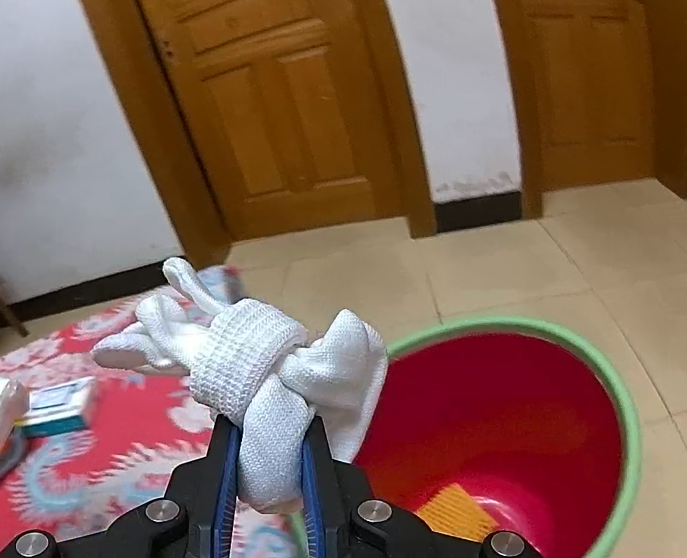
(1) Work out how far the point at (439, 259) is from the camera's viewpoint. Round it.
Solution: 5 feet.
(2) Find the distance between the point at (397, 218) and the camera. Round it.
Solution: 6 feet.
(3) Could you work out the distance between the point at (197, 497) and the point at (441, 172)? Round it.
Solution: 5 feet.
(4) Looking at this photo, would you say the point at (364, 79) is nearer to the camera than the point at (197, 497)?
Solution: No.
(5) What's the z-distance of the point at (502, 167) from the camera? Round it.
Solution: 5 feet.
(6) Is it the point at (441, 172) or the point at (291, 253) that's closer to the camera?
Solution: The point at (441, 172).
